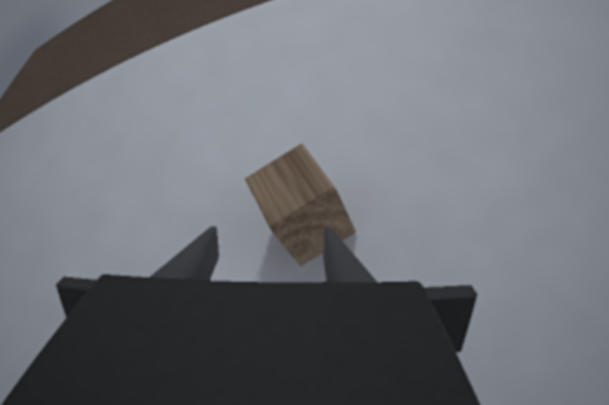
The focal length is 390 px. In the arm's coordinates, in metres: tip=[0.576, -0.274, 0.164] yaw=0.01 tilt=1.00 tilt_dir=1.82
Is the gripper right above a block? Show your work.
Block: at (300, 203)
Going straight down, the gripper lands at: (324, 304)
Gap right in the image ≈ 0.002 m
Gap up in the image ≈ 0.035 m
Image right, in the arm's axes = (cos(yaw), sin(yaw)) = (cos(0.01), sin(0.01)) = (1.000, 0.010)
Image up, in the arm's axes = (-sin(yaw), cos(yaw)) = (-0.010, 1.000)
Move = gap right * image right + gap up * image up = 0.002 * (1.000, 0.010) + 0.035 * (-0.010, 1.000) = (0.002, 0.035) m
Target = tip + move = (0.576, -0.274) + (0.002, 0.035) = (0.578, -0.239) m
Length of the move = sqrt(0.002^2 + 0.035^2) = 0.035 m
Lined up (within 0.02 m)? 0.035 >= 0.02, so no
